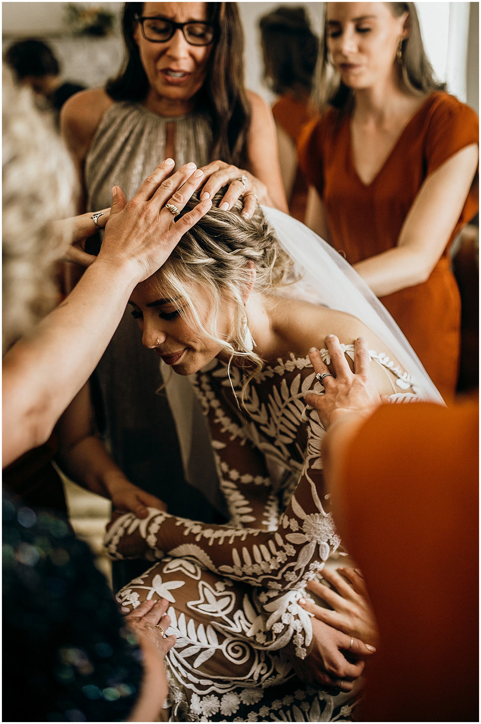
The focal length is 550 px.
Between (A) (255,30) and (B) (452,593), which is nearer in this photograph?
(B) (452,593)

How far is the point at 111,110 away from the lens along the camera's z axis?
1252 millimetres

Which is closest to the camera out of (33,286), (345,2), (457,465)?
(457,465)

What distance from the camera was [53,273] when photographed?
2.23 feet

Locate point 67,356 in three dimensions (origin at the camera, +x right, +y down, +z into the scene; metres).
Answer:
(-0.20, -0.01, 0.64)

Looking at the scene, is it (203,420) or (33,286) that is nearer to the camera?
(33,286)

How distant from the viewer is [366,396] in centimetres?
79

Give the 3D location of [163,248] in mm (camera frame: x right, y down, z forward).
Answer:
(-107, -157, 766)

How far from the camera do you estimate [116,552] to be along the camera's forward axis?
1052 mm

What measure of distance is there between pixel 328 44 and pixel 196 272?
0.86 m

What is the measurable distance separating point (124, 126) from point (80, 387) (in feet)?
2.58

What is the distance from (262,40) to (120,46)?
562 millimetres

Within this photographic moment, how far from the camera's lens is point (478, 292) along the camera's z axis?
64.4 inches

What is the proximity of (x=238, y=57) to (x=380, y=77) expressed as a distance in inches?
15.3

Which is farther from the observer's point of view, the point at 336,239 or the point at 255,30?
the point at 255,30

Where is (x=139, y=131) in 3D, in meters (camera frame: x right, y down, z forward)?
(-0.23, -0.51, 1.23)

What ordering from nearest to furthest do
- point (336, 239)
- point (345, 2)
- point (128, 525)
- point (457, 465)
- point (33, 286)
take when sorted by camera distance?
point (457, 465), point (33, 286), point (128, 525), point (345, 2), point (336, 239)

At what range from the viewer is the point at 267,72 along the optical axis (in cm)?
193

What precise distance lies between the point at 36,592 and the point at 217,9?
1158mm

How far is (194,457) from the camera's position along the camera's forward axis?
1.20 meters

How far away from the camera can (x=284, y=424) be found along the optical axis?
99 centimetres

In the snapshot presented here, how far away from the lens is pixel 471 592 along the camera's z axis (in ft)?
1.60

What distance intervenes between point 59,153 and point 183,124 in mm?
586
